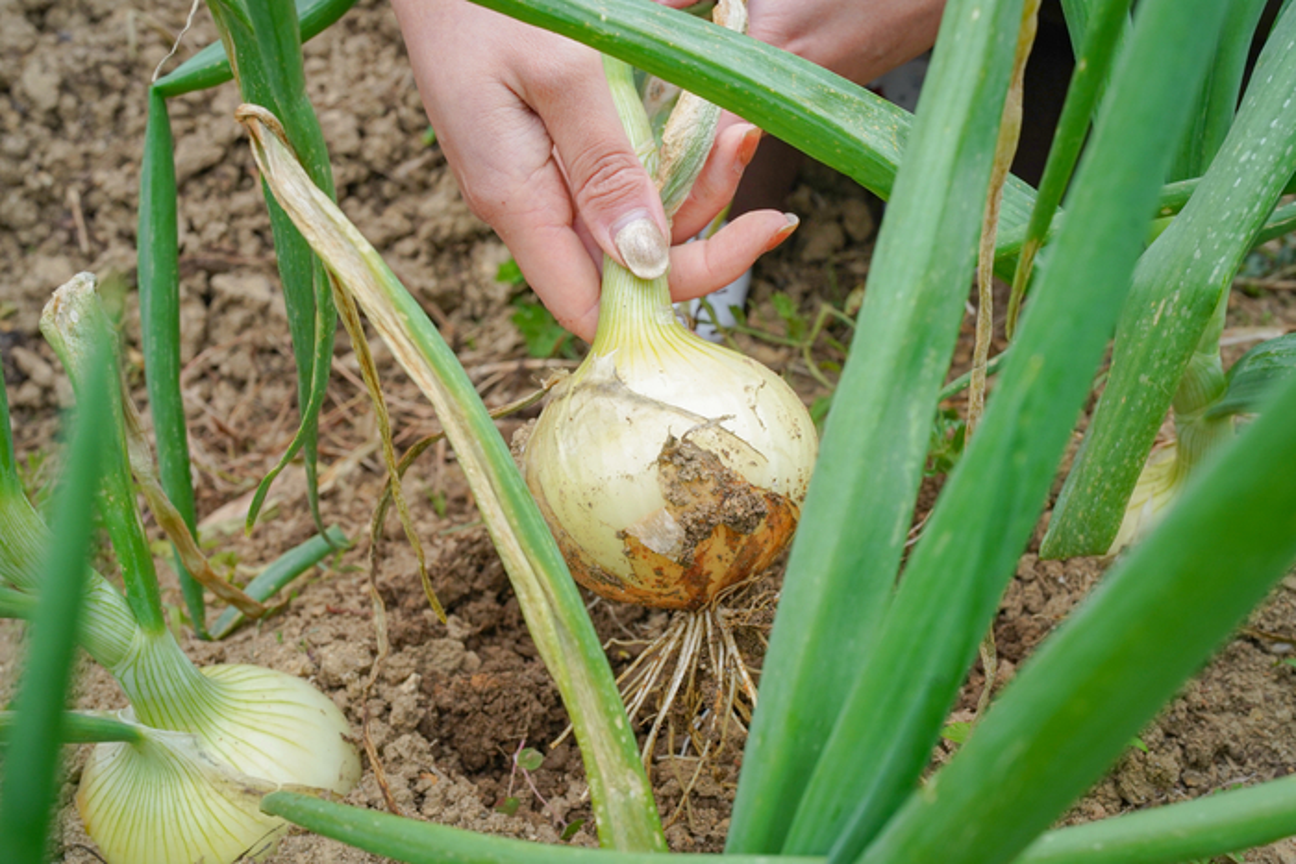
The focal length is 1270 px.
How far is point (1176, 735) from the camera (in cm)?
39.4
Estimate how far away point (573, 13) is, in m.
0.321
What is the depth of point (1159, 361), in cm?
33.2
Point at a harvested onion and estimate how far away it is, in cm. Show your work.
Position in the image: (669, 457)
Endpoints: (628, 272), (698, 605)
Size in pixels = √((698 − 628)² + (605 − 272)²) = 340 px
Physical size ≈ 10.0 cm
Depth = focal length × physical size / size in pixels = 1270 × 10.0 / 340 = 37.4 cm
